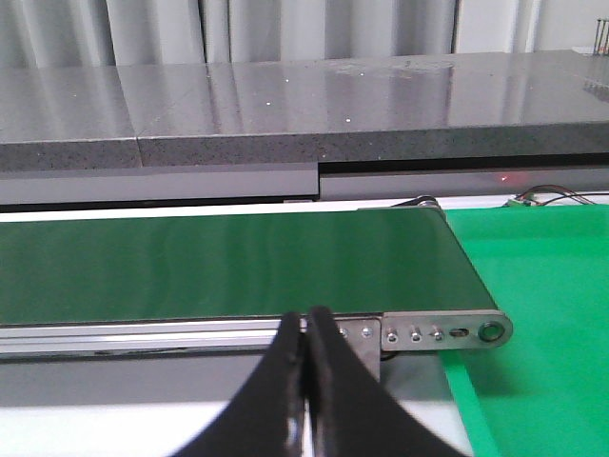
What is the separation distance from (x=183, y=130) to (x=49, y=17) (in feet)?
2.669

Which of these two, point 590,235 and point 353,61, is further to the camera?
point 353,61

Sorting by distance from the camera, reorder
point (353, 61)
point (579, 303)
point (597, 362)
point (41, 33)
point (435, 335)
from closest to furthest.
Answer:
1. point (435, 335)
2. point (597, 362)
3. point (579, 303)
4. point (353, 61)
5. point (41, 33)

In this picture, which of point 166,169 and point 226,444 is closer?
point 226,444

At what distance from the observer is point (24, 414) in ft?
1.063

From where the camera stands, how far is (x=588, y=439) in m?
0.282

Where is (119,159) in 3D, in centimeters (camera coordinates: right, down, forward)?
(-22.7, -7.2, 58.7)

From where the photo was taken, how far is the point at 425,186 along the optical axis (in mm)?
614

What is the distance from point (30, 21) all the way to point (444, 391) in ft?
4.134

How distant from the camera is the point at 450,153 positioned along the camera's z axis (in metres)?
0.577

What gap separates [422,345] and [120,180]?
463 millimetres

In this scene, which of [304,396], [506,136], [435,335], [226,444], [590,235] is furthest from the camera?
[506,136]

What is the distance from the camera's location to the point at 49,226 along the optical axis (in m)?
0.429

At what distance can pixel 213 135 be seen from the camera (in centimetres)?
57.7

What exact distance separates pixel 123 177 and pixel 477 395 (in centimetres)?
48.7

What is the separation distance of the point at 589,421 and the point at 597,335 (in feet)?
0.300

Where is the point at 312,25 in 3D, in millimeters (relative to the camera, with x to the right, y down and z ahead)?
(26, -468, 1149)

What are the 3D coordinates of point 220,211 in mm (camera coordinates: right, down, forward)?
(-104, -7, 598)

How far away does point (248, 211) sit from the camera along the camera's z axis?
23.41 inches

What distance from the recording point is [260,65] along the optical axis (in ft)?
3.500

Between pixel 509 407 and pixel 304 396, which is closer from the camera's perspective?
pixel 304 396

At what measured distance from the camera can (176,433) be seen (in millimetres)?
305

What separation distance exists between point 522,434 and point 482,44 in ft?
3.332
